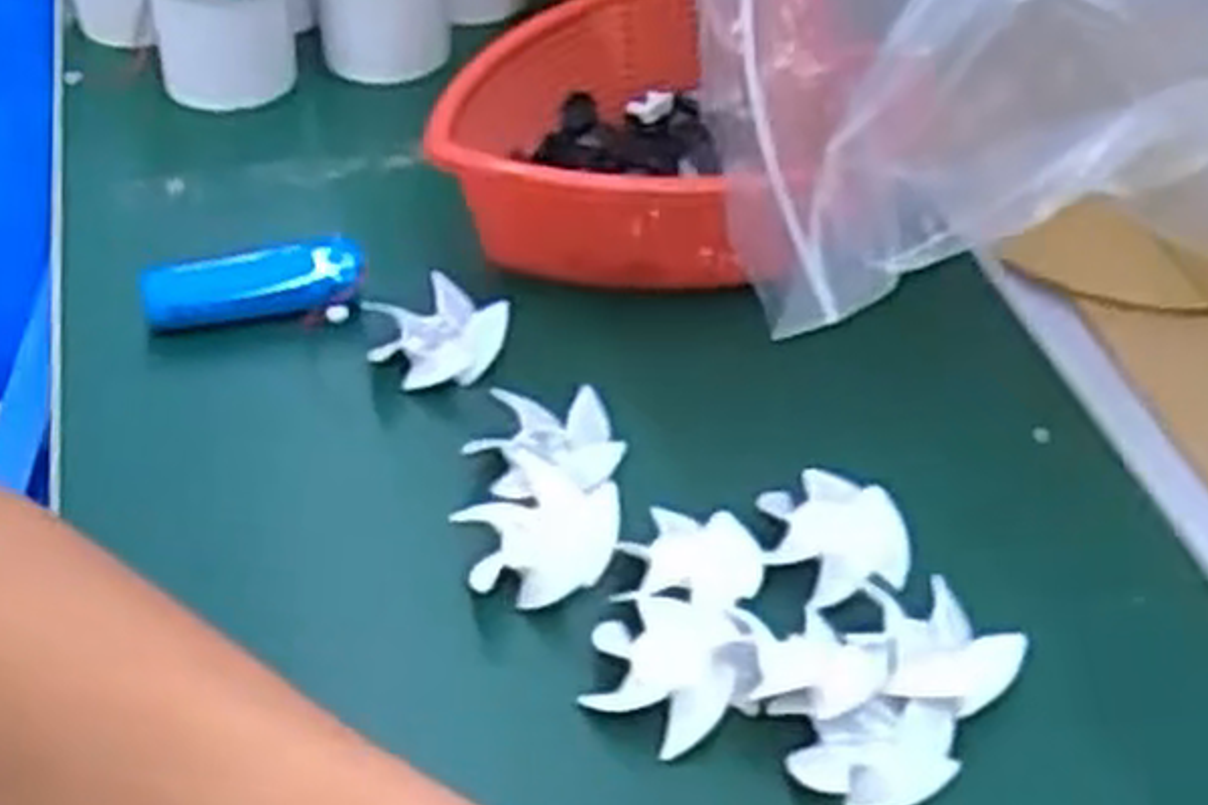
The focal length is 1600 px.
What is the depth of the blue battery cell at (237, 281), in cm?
50.8
